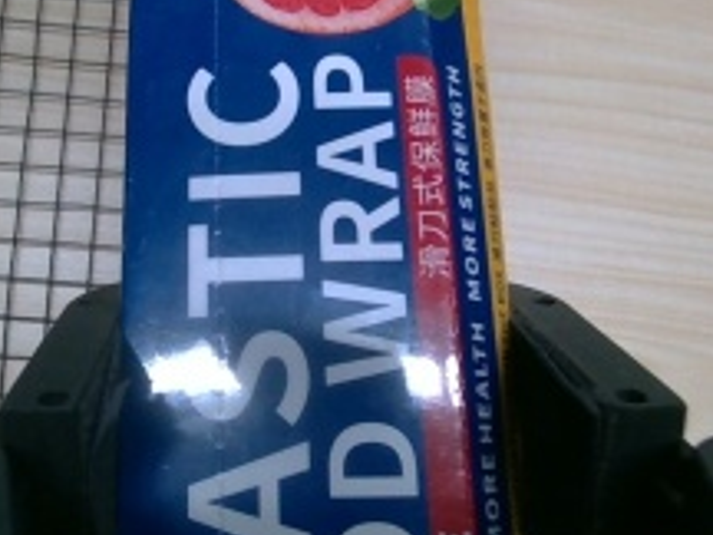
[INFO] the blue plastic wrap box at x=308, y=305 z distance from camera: 8.3 centimetres
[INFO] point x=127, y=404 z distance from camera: 8.0 centimetres
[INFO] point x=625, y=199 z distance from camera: 29.7 centimetres
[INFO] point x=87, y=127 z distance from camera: 24.3 centimetres
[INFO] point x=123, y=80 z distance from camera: 24.9 centimetres
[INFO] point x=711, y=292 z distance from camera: 30.1 centimetres
